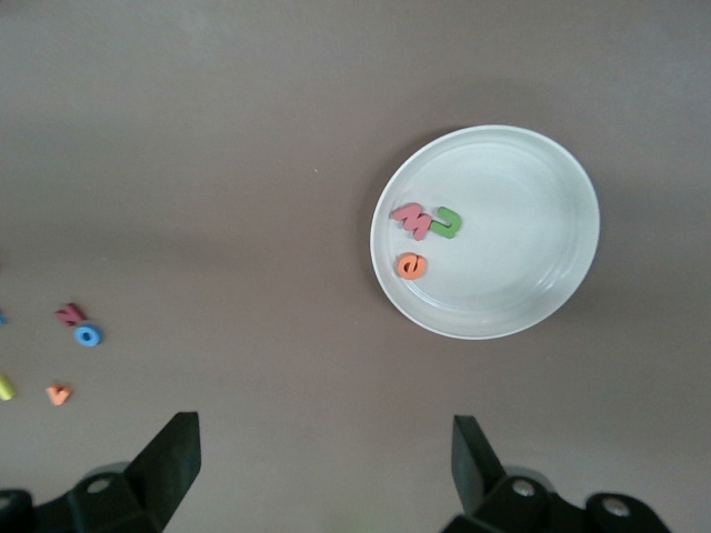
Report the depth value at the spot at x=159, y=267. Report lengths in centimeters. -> It's 43.7 cm away.
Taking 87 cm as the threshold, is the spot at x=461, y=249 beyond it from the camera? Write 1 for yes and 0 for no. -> 0
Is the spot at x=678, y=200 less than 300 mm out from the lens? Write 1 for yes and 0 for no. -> 0
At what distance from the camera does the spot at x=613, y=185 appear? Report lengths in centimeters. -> 37.6 cm, roughly.
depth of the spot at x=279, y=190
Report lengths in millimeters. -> That's 399 mm.
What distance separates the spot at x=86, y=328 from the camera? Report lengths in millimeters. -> Roughly 464 mm from the viewpoint.
